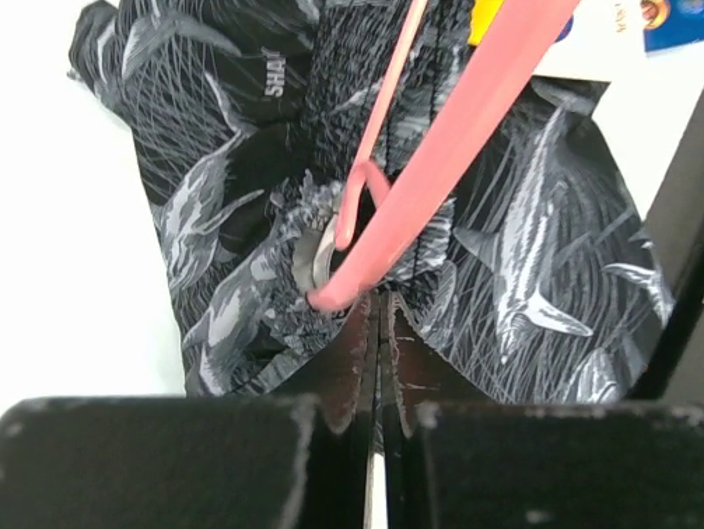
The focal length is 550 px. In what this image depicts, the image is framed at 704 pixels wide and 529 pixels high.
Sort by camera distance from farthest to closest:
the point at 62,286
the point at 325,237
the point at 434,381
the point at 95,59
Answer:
the point at 62,286, the point at 95,59, the point at 325,237, the point at 434,381

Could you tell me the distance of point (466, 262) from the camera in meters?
0.216

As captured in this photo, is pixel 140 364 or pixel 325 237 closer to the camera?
pixel 325 237

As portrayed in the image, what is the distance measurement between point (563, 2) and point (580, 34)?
6.44 inches

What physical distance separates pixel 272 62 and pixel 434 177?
143 mm

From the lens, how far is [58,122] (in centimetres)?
27.8

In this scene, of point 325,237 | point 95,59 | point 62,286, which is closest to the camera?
point 325,237

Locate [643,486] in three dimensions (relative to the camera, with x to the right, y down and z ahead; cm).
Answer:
(1.7, 1.3, 3.1)

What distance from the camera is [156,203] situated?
0.247 m

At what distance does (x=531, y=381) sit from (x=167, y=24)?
0.683 ft

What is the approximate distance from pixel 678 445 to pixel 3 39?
335 millimetres

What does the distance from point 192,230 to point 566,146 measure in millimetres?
167

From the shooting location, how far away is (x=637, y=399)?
0.864ft

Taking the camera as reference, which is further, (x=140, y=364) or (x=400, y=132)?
(x=140, y=364)

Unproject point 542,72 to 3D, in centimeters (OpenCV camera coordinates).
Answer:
(7.8, -7.9, 21.5)

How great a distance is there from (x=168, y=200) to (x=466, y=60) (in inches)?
5.53

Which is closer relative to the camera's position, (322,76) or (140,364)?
(322,76)

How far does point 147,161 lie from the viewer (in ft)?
0.780

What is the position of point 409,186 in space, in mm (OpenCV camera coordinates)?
(12, -16, 110)

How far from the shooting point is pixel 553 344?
0.223m

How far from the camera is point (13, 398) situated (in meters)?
0.299

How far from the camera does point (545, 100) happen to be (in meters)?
0.215

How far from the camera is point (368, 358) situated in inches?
3.86
